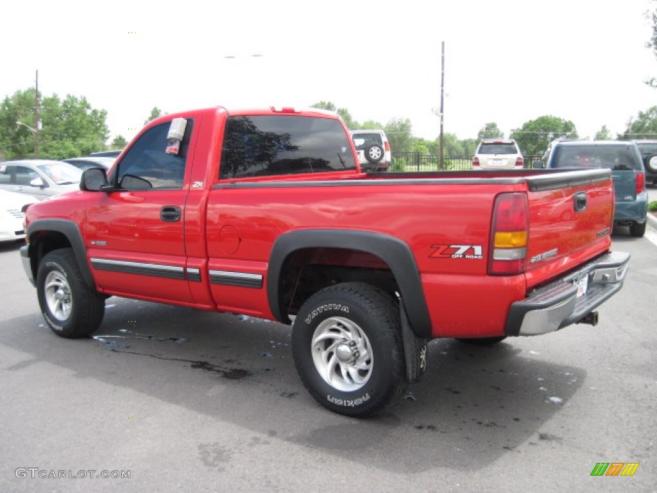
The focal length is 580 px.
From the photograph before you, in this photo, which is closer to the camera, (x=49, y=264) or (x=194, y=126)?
(x=194, y=126)

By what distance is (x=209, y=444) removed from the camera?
3332mm

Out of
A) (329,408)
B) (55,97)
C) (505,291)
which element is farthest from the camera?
(55,97)

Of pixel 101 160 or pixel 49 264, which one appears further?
pixel 101 160

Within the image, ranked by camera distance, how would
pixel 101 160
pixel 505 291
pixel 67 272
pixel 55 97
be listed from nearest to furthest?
pixel 505 291
pixel 67 272
pixel 101 160
pixel 55 97

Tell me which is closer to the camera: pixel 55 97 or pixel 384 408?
pixel 384 408

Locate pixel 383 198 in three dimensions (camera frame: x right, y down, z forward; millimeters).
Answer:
(314, -270, 3293)

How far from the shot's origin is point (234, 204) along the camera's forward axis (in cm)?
394

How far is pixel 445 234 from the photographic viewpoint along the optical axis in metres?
3.11

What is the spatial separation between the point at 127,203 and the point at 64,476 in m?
2.24

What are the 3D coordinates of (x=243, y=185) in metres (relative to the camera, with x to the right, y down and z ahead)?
(-0.58, -0.41, 3.96)

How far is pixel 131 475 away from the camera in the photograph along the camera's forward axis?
3.01m

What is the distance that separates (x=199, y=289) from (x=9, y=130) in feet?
253

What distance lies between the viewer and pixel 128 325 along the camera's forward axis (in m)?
5.83

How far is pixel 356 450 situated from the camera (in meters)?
3.22

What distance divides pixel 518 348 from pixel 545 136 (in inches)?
2604

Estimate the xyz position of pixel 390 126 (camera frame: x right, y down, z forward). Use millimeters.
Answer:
(6067, -11788, 57094)

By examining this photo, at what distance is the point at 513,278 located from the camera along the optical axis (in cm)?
303

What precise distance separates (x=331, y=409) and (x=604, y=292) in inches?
77.0

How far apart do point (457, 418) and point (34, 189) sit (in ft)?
40.5

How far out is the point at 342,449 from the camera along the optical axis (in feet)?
10.6

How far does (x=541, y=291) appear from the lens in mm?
3260

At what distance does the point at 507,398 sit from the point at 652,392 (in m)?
0.96
